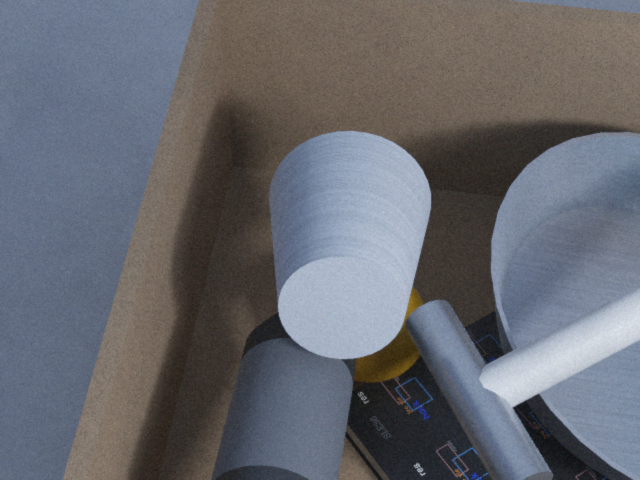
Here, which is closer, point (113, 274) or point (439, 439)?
point (439, 439)

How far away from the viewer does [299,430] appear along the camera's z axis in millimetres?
667

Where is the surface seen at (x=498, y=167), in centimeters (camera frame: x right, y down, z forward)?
(11.9, -4.8, 91.2)

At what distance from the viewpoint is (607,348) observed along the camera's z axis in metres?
0.687

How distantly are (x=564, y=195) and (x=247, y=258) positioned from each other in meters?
0.213

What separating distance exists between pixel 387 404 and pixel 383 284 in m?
0.162

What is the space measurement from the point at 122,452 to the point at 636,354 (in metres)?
0.304

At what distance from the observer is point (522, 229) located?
31.51 inches

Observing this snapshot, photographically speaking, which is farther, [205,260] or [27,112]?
[27,112]

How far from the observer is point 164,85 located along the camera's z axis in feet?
3.281

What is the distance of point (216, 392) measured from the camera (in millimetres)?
836

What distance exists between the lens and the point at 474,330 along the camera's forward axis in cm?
84.5

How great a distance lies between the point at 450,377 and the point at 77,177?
1.191 feet

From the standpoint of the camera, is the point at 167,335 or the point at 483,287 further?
the point at 483,287

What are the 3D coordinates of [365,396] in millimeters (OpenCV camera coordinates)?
(27, 93, 815)

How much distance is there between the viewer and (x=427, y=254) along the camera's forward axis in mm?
903

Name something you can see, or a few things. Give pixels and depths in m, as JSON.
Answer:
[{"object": "bottle", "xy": [285, 411], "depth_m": 0.674}]

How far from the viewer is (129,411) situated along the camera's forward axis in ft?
2.271
